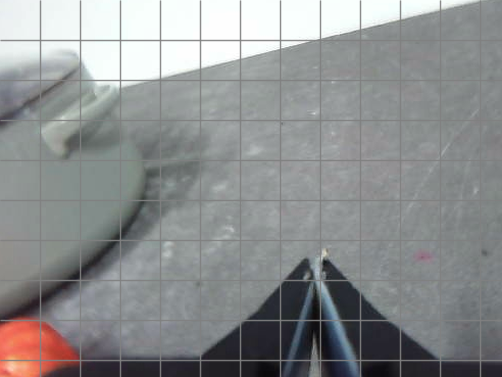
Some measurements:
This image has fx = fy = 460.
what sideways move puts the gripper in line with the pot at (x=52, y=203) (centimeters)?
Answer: 19.0 left
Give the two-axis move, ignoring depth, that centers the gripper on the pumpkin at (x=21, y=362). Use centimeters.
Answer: 15.4 left / 10.4 down
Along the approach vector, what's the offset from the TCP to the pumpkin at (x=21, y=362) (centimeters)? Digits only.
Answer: 7.7
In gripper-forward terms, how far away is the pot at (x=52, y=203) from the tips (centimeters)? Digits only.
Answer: 19.2
